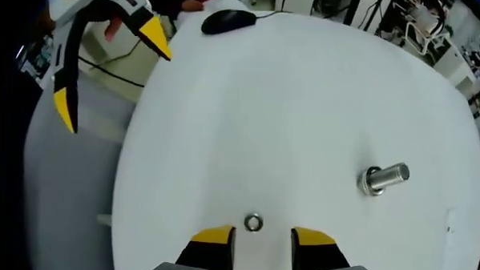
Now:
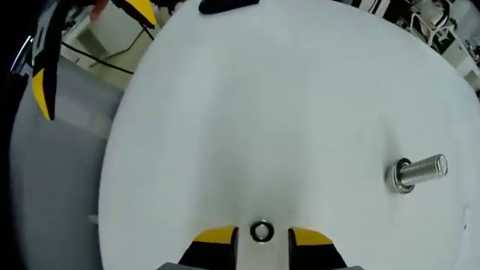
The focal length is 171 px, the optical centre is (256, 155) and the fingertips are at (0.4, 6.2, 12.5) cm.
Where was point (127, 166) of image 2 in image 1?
[142, 171]
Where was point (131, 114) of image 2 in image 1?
[144, 125]
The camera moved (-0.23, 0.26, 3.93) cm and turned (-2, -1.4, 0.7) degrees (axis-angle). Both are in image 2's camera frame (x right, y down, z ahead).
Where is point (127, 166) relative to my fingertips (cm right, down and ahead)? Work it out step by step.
Same point in image 1: (142, 171)
Lens distortion: too large to triangulate
Depth by eye ≈ 14.1 cm
Right of the camera ≈ -13.4 cm
Down from the camera ≈ 1.2 cm
From the fingertips = (right, down, depth) − fingertips = (-13.4, 1.2, 14.1) − (0.4, 6.2, 12.5) = (-13.8, -5.0, 1.6) cm
If I closed now, would that point be between the fingertips? no
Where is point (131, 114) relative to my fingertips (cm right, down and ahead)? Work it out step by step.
Same point in image 1: (144, 125)
Lens distortion: too large to triangulate
Depth by eye ≈ 15.8 cm
Right of the camera ≈ -14.9 cm
Down from the camera ≈ -4.9 cm
From the fingertips = (right, down, depth) − fingertips = (-14.9, -4.9, 15.8) − (0.4, 6.2, 12.5) = (-15.3, -11.1, 3.3) cm
If I closed now, would that point be between the fingertips? no
